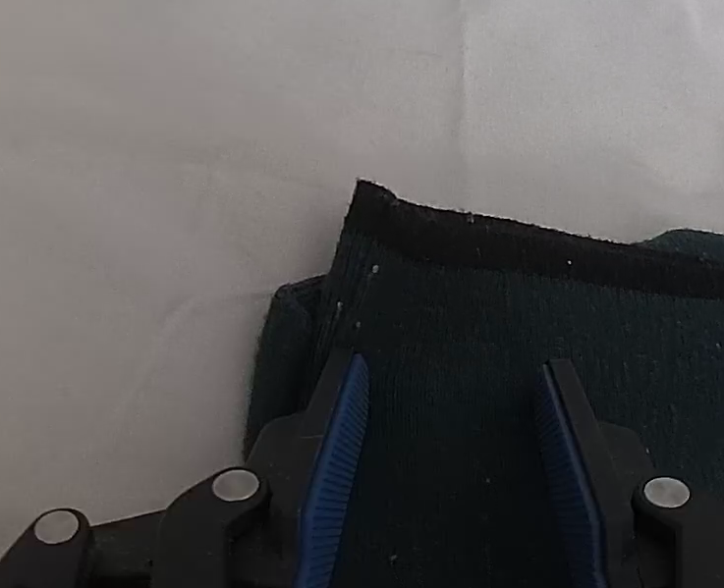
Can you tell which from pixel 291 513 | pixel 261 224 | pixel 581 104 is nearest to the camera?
pixel 291 513

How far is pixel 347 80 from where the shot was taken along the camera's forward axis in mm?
176

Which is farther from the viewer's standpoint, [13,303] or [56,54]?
[56,54]

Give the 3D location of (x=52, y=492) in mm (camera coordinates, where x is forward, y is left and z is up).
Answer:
(99, 58, -38)

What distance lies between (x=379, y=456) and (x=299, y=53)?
4.89 inches

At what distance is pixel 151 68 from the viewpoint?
159 millimetres

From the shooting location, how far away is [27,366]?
0.359ft

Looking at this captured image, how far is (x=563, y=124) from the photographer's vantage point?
0.626 ft

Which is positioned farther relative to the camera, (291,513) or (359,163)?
(359,163)

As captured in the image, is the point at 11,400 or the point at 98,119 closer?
the point at 11,400

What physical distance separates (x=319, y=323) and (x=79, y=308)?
5.2cm

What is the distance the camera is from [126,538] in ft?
0.24

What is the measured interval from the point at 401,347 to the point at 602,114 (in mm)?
130

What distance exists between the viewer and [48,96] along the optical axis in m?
0.14

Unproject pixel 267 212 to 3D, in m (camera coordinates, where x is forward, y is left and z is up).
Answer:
(0.144, 0.023, 0.019)

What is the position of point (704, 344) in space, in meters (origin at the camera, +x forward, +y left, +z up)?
(0.136, -0.085, -0.014)

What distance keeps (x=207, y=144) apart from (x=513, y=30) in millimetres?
136

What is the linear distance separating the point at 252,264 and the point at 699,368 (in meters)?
0.11

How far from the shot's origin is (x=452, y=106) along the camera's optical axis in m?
0.18

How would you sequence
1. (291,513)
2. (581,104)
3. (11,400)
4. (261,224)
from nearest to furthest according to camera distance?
(291,513) → (11,400) → (261,224) → (581,104)

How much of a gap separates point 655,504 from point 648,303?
0.08m

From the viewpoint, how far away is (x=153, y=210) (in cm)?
13.6

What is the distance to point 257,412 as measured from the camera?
0.12 m
